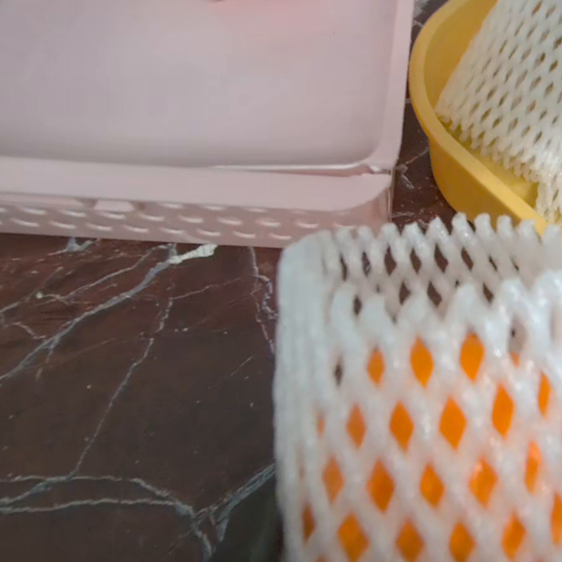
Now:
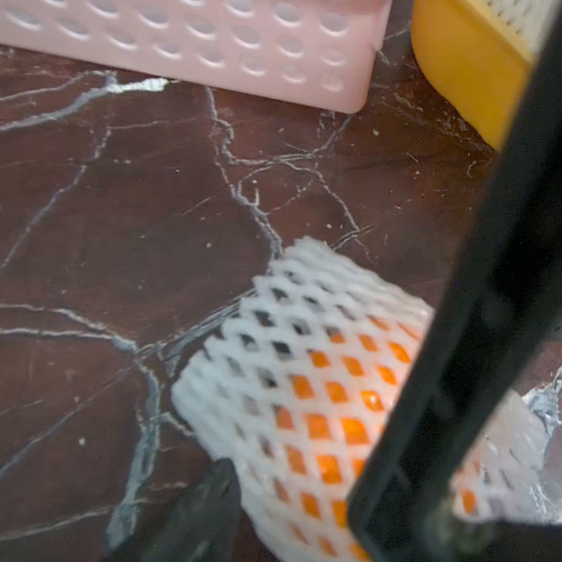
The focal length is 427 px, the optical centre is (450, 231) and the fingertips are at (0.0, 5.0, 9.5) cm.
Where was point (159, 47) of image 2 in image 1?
[201, 231]
